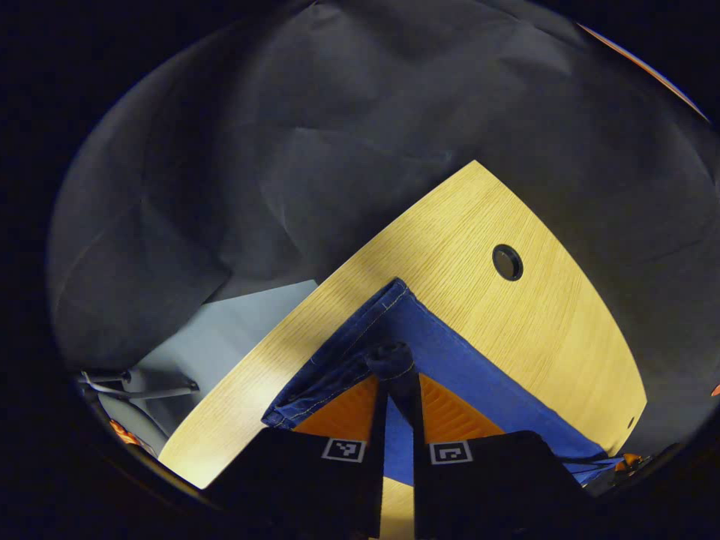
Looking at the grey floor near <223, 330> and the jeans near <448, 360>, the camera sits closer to the jeans.
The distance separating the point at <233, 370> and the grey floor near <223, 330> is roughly 0.87 m.
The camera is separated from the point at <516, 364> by 0.24 m.
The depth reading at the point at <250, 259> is 0.76 m.
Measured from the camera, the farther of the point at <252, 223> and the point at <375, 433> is the point at <252, 223>.
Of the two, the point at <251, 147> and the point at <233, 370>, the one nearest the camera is the point at <233, 370>.
